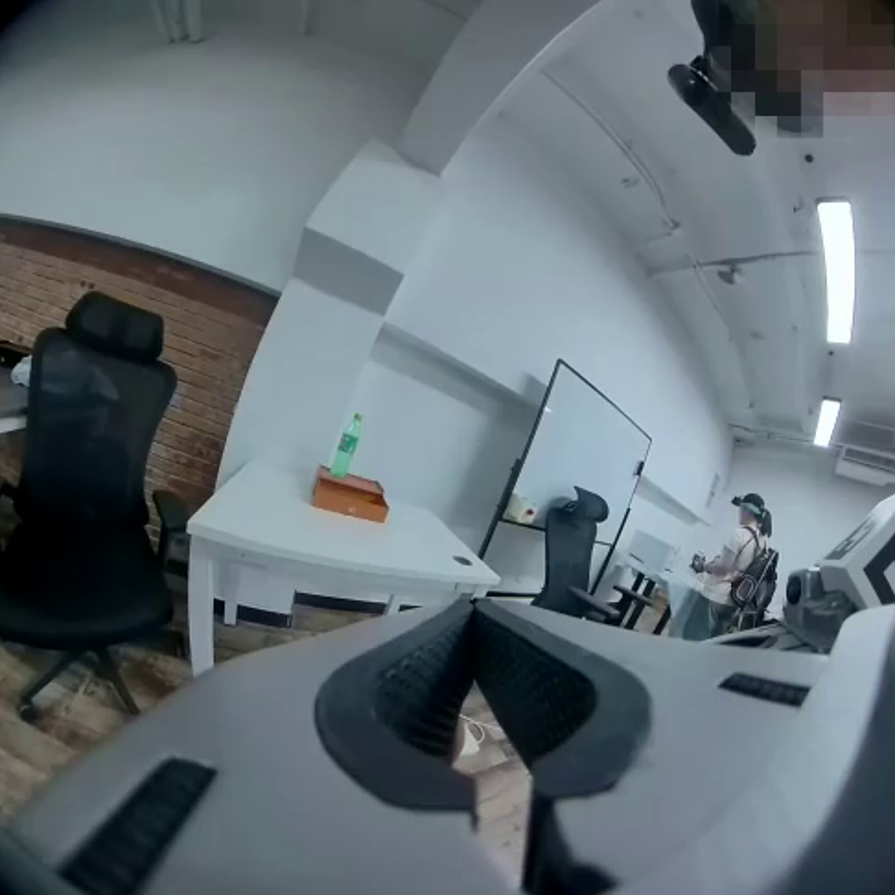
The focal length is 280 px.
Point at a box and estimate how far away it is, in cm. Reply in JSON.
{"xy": [345, 501], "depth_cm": 81.1}
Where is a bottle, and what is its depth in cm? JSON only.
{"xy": [348, 441], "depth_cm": 93.6}
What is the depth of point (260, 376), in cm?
87.4
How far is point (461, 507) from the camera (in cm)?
161.4
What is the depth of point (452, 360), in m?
1.289
